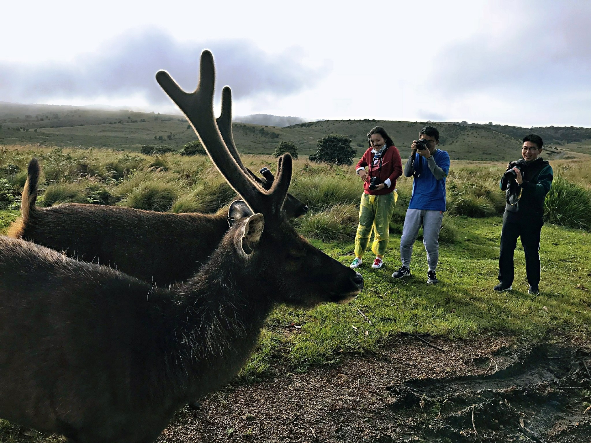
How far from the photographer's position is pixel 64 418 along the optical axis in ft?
6.71

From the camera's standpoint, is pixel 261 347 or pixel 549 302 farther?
pixel 549 302

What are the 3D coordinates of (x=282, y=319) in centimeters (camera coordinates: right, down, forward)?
(-18, 140, 482)

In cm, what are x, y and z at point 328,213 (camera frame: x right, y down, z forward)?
(95, -22, 963)

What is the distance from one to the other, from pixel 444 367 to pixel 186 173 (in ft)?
37.9

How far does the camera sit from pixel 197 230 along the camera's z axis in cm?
435

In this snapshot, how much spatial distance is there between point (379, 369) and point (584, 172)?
21.6m

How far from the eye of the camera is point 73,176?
11461 millimetres

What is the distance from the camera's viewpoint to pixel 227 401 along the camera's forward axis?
3279mm

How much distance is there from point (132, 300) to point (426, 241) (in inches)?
202

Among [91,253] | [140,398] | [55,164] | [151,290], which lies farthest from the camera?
[55,164]

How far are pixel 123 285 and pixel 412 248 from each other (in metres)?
7.06

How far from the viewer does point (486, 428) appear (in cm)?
311

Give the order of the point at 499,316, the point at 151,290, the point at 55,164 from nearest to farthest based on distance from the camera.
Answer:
the point at 151,290 < the point at 499,316 < the point at 55,164

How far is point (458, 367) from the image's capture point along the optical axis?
3979mm

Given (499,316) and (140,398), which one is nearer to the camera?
(140,398)

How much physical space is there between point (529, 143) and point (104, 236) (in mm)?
6396

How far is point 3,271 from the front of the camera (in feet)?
7.20

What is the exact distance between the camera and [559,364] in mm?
4160

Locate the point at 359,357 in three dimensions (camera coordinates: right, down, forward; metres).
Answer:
(0.77, 1.64, 4.10)

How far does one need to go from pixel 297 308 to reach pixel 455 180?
17.2 m

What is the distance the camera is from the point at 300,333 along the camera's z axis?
14.7 feet

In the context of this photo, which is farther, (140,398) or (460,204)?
(460,204)
